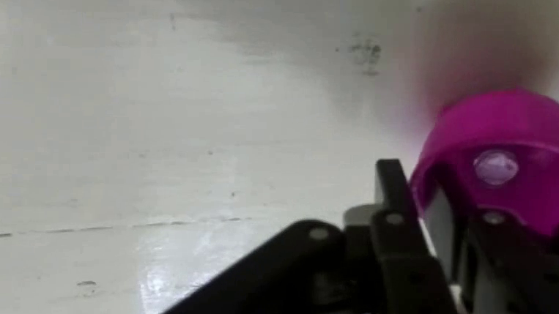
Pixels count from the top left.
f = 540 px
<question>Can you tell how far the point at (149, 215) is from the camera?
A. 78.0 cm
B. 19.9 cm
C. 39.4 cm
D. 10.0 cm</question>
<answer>B</answer>
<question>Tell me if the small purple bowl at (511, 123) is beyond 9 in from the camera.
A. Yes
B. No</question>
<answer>B</answer>
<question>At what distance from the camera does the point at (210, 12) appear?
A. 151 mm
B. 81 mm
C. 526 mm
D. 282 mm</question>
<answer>A</answer>
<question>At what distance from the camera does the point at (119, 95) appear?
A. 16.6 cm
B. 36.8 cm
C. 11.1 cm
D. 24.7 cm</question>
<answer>A</answer>
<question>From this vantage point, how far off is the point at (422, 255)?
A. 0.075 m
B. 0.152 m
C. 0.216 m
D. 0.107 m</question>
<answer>D</answer>
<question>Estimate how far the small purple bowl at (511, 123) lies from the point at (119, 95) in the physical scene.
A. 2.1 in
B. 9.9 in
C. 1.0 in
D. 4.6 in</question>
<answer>D</answer>
